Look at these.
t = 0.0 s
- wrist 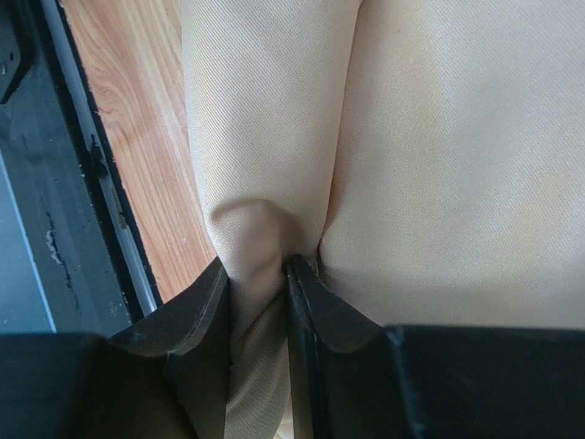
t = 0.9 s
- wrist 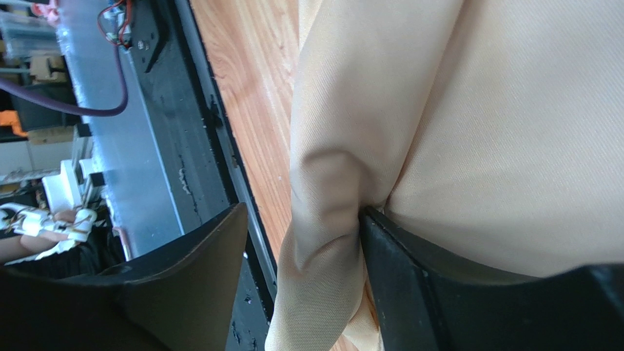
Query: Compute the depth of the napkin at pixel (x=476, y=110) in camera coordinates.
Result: 11.0 centimetres from the camera.
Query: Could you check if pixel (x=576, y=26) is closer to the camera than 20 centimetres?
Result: yes
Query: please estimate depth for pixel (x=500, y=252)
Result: 11.3 centimetres or so.
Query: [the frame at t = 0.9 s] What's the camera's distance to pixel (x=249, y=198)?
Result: Estimated at 24.6 centimetres.
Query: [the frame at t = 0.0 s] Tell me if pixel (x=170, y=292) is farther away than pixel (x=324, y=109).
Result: yes
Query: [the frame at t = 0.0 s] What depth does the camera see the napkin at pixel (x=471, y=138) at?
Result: The depth is 11.1 centimetres.
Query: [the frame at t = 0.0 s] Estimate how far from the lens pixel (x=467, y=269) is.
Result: Roughly 11.8 centimetres.
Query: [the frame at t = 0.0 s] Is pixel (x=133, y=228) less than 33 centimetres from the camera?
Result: yes
